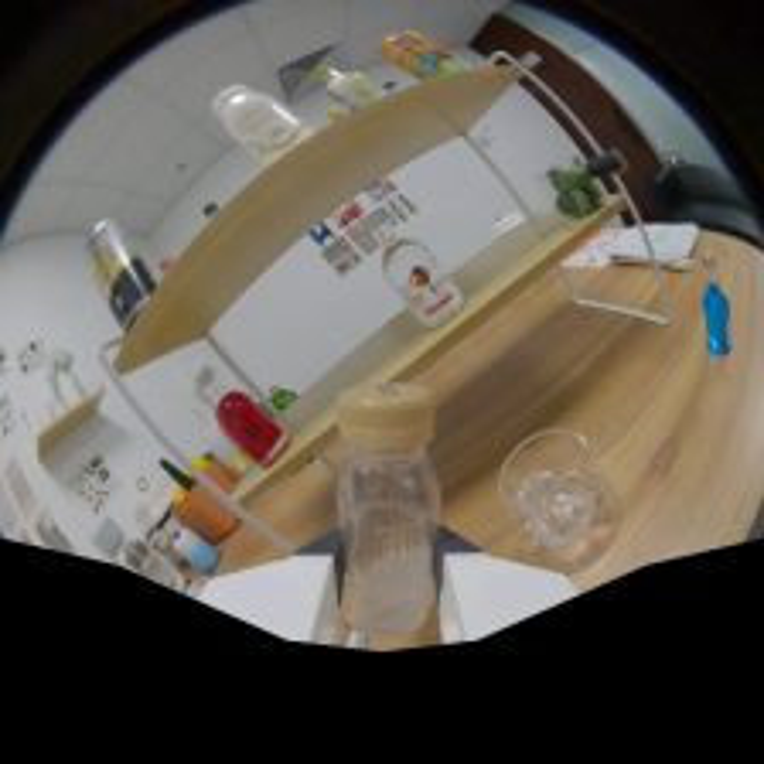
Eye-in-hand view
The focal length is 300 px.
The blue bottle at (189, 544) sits 19 inches from the camera.
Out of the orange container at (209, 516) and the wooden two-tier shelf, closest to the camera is the wooden two-tier shelf.
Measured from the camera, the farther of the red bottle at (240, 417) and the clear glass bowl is the red bottle.
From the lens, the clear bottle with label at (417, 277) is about 8 inches away.
